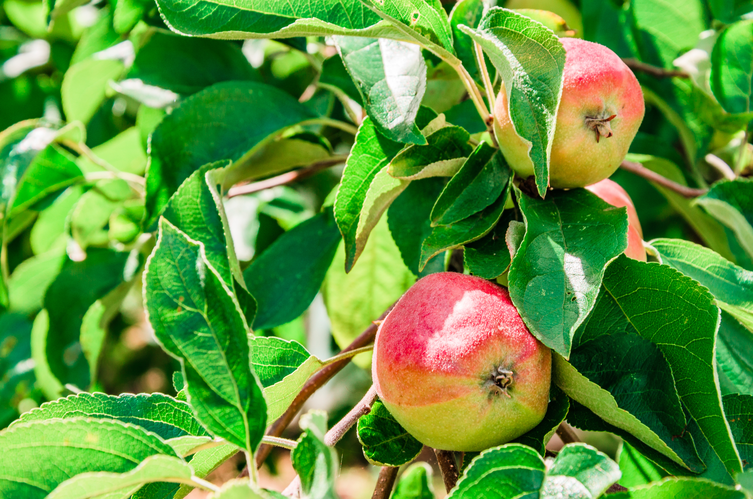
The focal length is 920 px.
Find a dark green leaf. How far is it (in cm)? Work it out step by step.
Position in the image: (205, 338)
Edge pixels: (160, 225), (250, 451)
Size in the image = √((250 − 160)² + (451 − 225)²) = 243 px
Physical size ≈ 8.8 cm
Depth = focal length × physical size ÷ size in the image = 920 × 8.8 ÷ 243 = 33.3 cm
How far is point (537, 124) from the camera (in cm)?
34.9
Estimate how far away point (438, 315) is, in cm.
34.6
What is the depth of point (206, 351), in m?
0.334
